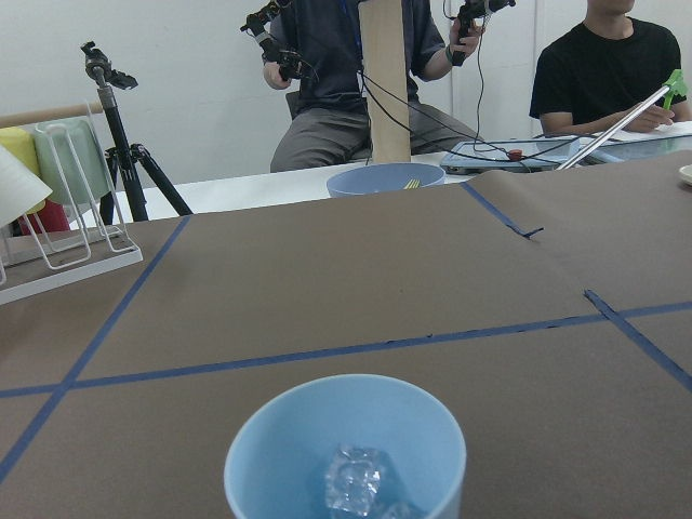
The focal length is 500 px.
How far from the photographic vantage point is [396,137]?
1272mm

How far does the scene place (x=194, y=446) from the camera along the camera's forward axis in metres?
0.293

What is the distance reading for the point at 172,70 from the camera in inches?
90.87

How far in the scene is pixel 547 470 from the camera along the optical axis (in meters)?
0.250

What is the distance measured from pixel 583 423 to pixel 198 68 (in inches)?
94.71

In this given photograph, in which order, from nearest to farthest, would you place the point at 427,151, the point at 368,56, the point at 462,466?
1. the point at 462,466
2. the point at 368,56
3. the point at 427,151

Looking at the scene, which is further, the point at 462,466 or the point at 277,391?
the point at 277,391

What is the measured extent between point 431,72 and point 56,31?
5.557ft

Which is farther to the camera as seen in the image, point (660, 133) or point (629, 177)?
point (660, 133)

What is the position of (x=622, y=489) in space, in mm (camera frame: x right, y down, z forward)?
(130, 107, 235)

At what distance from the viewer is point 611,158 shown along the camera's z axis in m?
1.050

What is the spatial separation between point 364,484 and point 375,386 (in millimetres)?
39

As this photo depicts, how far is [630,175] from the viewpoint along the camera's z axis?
676 millimetres

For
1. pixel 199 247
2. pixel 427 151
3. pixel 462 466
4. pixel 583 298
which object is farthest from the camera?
pixel 427 151

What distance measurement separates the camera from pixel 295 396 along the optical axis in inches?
7.48

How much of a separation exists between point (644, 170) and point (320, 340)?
1.832 feet

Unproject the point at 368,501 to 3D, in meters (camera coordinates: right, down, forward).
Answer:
(0.008, 0.091, 0.193)

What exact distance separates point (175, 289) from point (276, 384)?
0.208m

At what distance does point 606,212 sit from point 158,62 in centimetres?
224.3

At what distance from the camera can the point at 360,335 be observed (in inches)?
15.06

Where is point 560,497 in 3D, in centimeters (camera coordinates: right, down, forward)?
(10.0, 11.0, 23.5)

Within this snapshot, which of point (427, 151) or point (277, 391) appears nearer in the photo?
point (277, 391)

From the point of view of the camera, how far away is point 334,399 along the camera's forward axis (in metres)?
0.195
